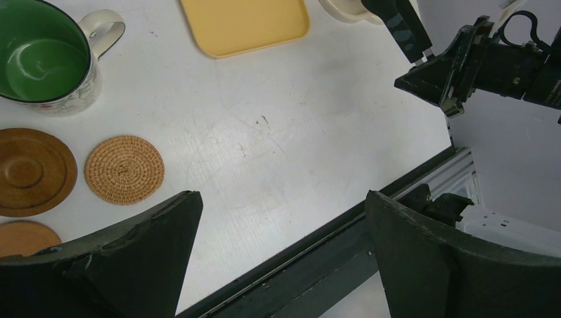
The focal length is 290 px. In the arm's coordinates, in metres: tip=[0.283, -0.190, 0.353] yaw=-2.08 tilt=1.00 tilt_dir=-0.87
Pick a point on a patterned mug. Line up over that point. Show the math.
Patterned mug: at (49, 55)
Going straight down, the gripper lands at: (180, 178)
Error right in the picture: about -0.164 m
Error up in the picture: about 0.157 m
Picture right, in the arm's axes = (cos(yaw), sin(yaw)) = (cos(-2.08), sin(-2.08)) = (-0.487, -0.873)
Picture up, in the arm's axes = (-sin(yaw), cos(yaw)) = (0.873, -0.487)
Move = error right * picture right + error up * picture up = -0.164 * (-0.487, -0.873) + 0.157 * (0.873, -0.487) = (0.217, 0.067) m
New position = tip + move = (0.283, -0.190) + (0.217, 0.067) = (0.500, -0.123) m
Length of the move = sqrt(0.217^2 + 0.067^2) = 0.227 m
Lined up before moving (within 0.02 m)? 0.227 >= 0.02, so no
